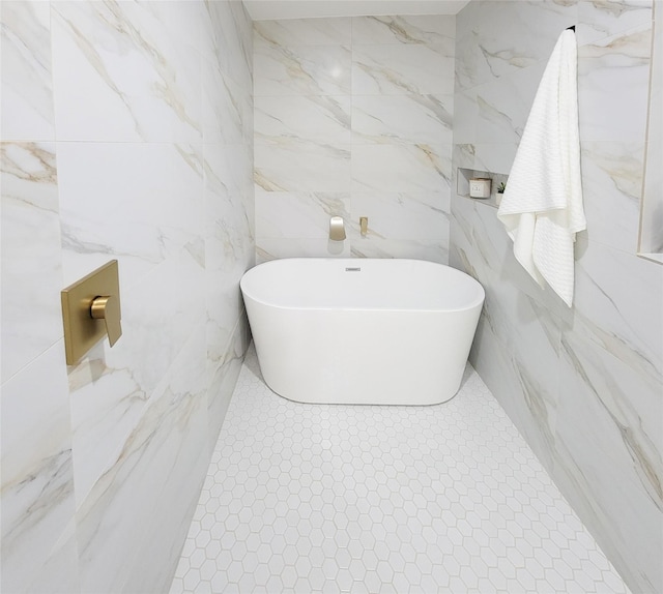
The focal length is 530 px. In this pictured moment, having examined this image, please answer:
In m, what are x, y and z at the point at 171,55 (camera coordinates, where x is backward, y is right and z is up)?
(-1.68, -0.51, 0.77)

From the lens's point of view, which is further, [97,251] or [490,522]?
[490,522]

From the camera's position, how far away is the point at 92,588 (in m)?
1.12

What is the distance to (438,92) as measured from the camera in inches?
146

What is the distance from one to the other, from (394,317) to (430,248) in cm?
138

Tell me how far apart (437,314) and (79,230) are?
6.43 feet

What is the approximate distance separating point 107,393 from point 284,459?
1343 mm

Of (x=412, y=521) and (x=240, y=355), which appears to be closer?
(x=412, y=521)

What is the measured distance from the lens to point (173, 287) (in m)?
1.69

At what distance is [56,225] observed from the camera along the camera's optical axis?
94 cm

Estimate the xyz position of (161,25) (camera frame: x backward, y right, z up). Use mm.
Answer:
(-1567, -508, 811)

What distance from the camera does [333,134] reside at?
12.4ft

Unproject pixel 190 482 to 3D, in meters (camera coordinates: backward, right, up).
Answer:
(-1.96, -0.53, -0.69)

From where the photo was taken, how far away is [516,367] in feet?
8.67

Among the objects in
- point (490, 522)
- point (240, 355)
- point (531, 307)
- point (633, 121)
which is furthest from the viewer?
point (240, 355)

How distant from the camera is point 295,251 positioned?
396cm

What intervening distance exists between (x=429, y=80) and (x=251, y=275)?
6.14 ft

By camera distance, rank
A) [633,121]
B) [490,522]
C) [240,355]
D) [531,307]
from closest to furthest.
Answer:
[633,121], [490,522], [531,307], [240,355]

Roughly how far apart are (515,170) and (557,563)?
1.50 m

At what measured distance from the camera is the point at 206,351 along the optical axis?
87.4 inches

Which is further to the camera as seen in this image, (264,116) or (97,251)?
(264,116)

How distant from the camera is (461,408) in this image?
9.46 ft

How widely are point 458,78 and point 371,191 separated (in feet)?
3.16
